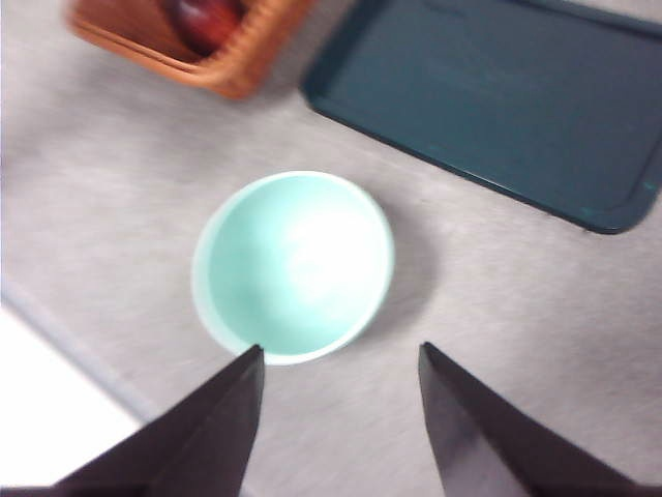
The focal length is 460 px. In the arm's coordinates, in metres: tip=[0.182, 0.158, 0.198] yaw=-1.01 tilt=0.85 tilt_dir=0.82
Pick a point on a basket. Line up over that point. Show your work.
Basket: at (131, 28)
Going straight down, the gripper lands at: (422, 420)
Offset right in the image ≈ -0.239 m
Offset up in the image ≈ 0.345 m
Image right, in the arm's axes = (cos(yaw), sin(yaw)) = (cos(-1.01), sin(-1.01)) = (0.532, -0.847)
Image up, in the arm's axes = (-sin(yaw), cos(yaw)) = (0.847, 0.532)
Move = offset right × image right + offset up × image up = -0.239 × (0.532, -0.847) + 0.345 × (0.847, 0.532) = (0.165, 0.386) m
Goal = tip + move = (0.182, 0.158) + (0.165, 0.386) = (0.347, 0.544) m
Length of the move = √(0.165² + 0.386²) = 0.420 m
Already lined up (within 0.02 m)? 0.420 ≥ 0.02, so no
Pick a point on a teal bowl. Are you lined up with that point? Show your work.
Teal bowl: at (293, 259)
Going straight down, the gripper lands at: (422, 420)
Offset right in the image ≈ -0.082 m
Offset up in the image ≈ 0.108 m
Image right, in the arm's axes = (cos(yaw), sin(yaw)) = (cos(-1.01), sin(-1.01)) = (0.532, -0.847)
Image up, in the arm's axes = (-sin(yaw), cos(yaw)) = (0.847, 0.532)
Move = offset right × image right + offset up × image up = -0.082 × (0.532, -0.847) + 0.108 × (0.847, 0.532) = (0.048, 0.127) m
Goal = tip + move = (0.182, 0.158) + (0.048, 0.127) = (0.230, 0.285) m
Length of the move = √(0.048² + 0.127²) = 0.136 m
Lined up (within 0.02 m)? 0.136 ≥ 0.02, so no
